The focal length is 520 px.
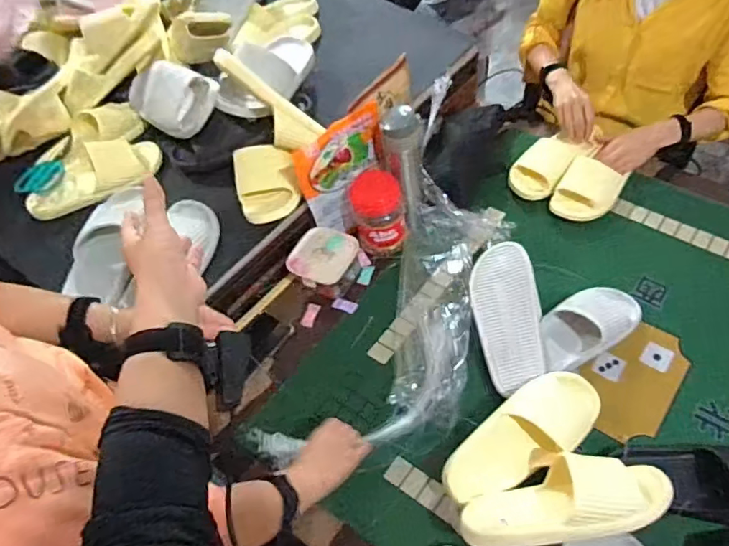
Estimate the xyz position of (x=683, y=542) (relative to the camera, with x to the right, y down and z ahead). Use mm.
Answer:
(409, 345, 589)

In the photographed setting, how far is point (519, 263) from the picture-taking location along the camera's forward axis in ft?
2.662

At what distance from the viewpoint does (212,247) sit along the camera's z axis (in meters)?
0.900

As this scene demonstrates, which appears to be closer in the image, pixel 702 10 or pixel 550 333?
pixel 550 333

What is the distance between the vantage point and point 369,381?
32.61 inches

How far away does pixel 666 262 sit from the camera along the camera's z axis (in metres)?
0.836

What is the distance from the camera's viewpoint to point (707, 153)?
5.320 feet

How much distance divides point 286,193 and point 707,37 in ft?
2.645

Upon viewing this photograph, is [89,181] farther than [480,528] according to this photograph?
Yes

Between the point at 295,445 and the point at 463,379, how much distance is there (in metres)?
0.262

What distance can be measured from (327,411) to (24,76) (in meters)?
0.850

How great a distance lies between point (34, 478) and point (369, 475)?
454 mm

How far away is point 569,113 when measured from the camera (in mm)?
1006

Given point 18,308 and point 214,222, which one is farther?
point 214,222

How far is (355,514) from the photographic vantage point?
70.5 cm

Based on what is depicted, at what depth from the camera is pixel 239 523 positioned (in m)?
0.507

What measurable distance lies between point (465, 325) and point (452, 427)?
0.579ft

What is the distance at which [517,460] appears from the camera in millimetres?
670

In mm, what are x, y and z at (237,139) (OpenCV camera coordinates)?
(-217, -231, 1006)

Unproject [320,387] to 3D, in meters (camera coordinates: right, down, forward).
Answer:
(-0.065, 0.186, 0.833)

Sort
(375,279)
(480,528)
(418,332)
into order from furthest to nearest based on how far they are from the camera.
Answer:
(375,279) → (418,332) → (480,528)

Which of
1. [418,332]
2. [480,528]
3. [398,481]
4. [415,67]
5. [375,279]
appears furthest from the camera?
[415,67]

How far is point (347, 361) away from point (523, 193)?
0.468m
